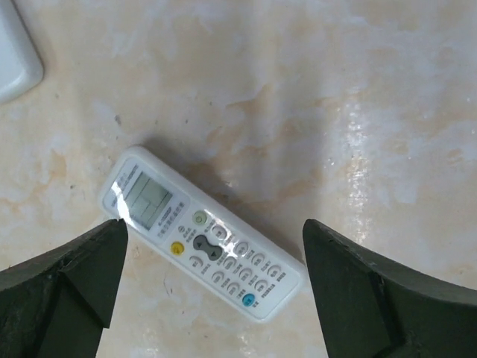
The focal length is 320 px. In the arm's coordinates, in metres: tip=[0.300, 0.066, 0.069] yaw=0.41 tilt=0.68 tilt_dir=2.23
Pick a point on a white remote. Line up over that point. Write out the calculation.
White remote: at (188, 227)
Where the gripper would land: (231, 195)
Error right in the picture ≈ -0.022 m
Error up in the picture ≈ -0.016 m
Picture right, in the arm's axes = (cos(yaw), sin(yaw)) = (cos(0.41), sin(0.41)) = (0.917, 0.399)
Picture up, in the arm's axes = (-sin(yaw), cos(yaw)) = (-0.399, 0.917)
Move = error right × picture right + error up × picture up = -0.022 × (0.917, 0.399) + (-0.016) × (-0.399, 0.917) = (-0.014, -0.023) m
New position = tip + move = (0.300, 0.066) + (-0.014, -0.023) = (0.286, 0.043) m
Distance to move = √((-0.014)² + (-0.023)²) = 0.027 m
Lined up to begin with (within 0.02 m)? 0.027 ≥ 0.02, so no
